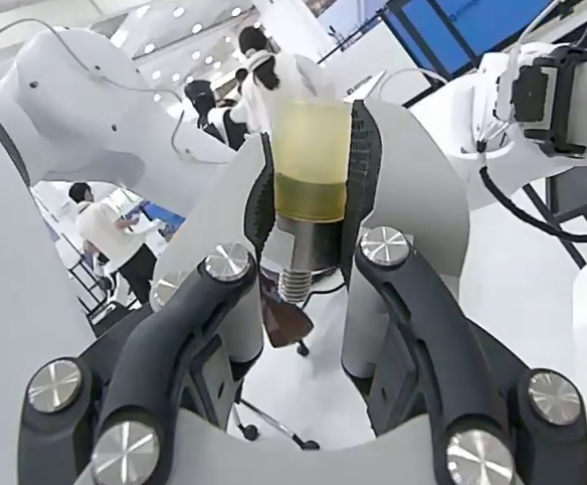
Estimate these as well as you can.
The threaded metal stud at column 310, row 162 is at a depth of 4.6 in.
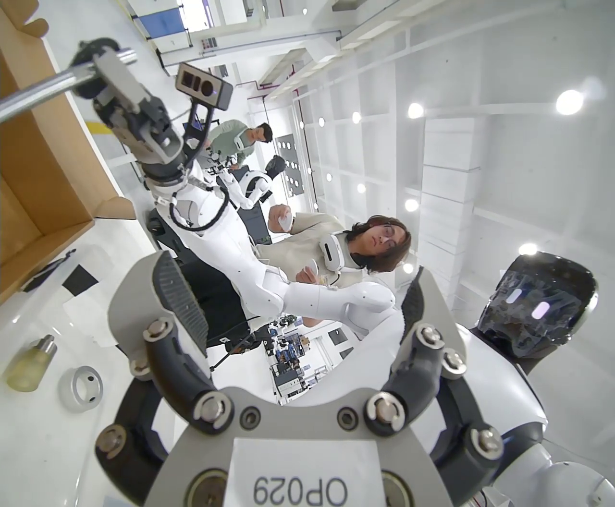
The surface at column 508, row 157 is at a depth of 112.7 in.
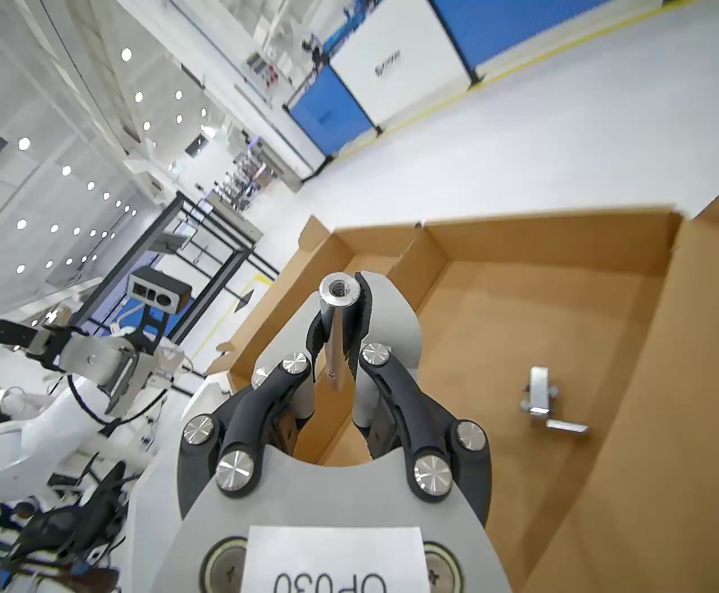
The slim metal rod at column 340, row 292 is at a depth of 4.5 in.
